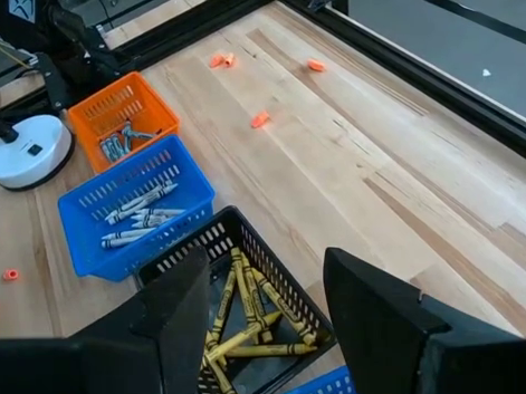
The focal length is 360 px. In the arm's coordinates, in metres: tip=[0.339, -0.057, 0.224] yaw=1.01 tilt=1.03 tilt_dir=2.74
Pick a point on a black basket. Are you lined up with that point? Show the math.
Black basket: at (259, 375)
Going straight down, the gripper lands at: (319, 380)
Gap right in the image ≈ -0.053 m
Gap up in the image ≈ 0.016 m
Image right, in the arm's axes = (cos(yaw), sin(yaw)) = (cos(1.01), sin(1.01)) = (0.532, 0.847)
Image up, in the arm's axes = (-sin(yaw), cos(yaw)) = (-0.847, 0.532)
Move = gap right * image right + gap up * image up = -0.053 * (0.532, 0.847) + 0.016 * (-0.847, 0.532) = (-0.042, -0.036) m
Target = tip + move = (0.339, -0.057) + (-0.042, -0.036) = (0.297, -0.093) m
Length of the move = sqrt((-0.042)^2 + (-0.036)^2) = 0.055 m
Lined up (within 0.02 m)? 0.055 >= 0.02, so no
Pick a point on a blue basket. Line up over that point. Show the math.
Blue basket: at (162, 162)
Going straight down, the gripper lands at: (319, 380)
Gap right in the image ≈ -0.154 m
Gap up in the image ≈ 0.246 m
Image right, in the arm's axes = (cos(yaw), sin(yaw)) = (cos(1.01), sin(1.01)) = (0.532, 0.847)
Image up, in the arm's axes = (-sin(yaw), cos(yaw)) = (-0.847, 0.532)
Move = gap right * image right + gap up * image up = -0.154 * (0.532, 0.847) + 0.246 * (-0.847, 0.532) = (-0.290, 0.000) m
Target = tip + move = (0.339, -0.057) + (-0.290, 0.000) = (0.049, -0.057) m
Length of the move = sqrt((-0.290)^2 + 0.000^2) = 0.290 m
Lined up before moving (within 0.02 m)? 0.290 >= 0.02, so no
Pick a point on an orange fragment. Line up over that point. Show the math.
Orange fragment: at (261, 117)
Going straight down, the gripper lands at: (319, 380)
Gap right in the image ≈ -0.037 m
Gap up in the image ≈ 0.325 m
Image right, in the arm's axes = (cos(yaw), sin(yaw)) = (cos(1.01), sin(1.01)) = (0.532, 0.847)
Image up, in the arm's axes = (-sin(yaw), cos(yaw)) = (-0.847, 0.532)
Move = gap right * image right + gap up * image up = -0.037 * (0.532, 0.847) + 0.325 * (-0.847, 0.532) = (-0.295, 0.142) m
Target = tip + move = (0.339, -0.057) + (-0.295, 0.142) = (0.044, 0.085) m
Length of the move = sqrt((-0.295)^2 + 0.142^2) = 0.327 m
Lined up before moving (within 0.02 m)? 0.327 >= 0.02, so no
